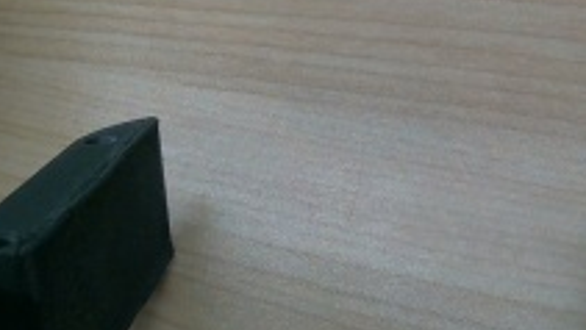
Tell me the distance from the viewpoint to point (279, 123). [m]
=> 0.115 meters.
Tell me the distance from the viewpoint to point (76, 323). [m]
=> 0.072 meters.
Tell me the distance from the viewpoint to point (276, 295). [m]
=> 0.102 meters.
Tell me the distance from the viewpoint to point (562, 253). [m]
=> 0.099 meters.
Tell me the distance from the viewpoint to point (481, 223). [m]
=> 0.103 meters.
Tell me the distance from the viewpoint to point (26, 56). [m]
=> 0.127 meters.
